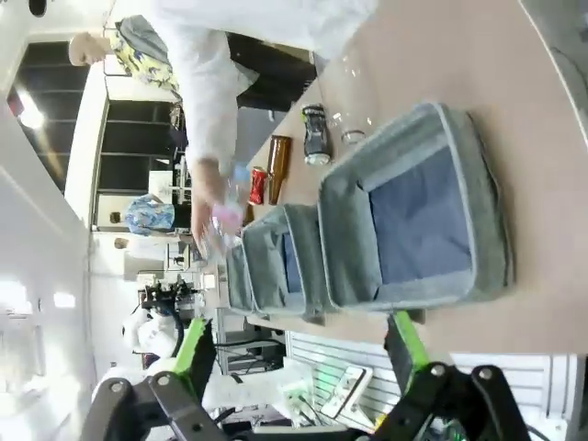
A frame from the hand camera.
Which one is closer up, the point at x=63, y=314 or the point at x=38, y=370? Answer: the point at x=38, y=370
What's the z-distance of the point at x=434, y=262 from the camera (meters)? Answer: about 0.43 metres
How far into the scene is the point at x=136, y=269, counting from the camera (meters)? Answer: about 5.23 metres
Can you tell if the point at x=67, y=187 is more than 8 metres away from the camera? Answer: nope
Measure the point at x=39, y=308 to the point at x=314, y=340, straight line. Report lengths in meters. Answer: about 3.38 metres
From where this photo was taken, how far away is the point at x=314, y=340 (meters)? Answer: about 1.02 metres
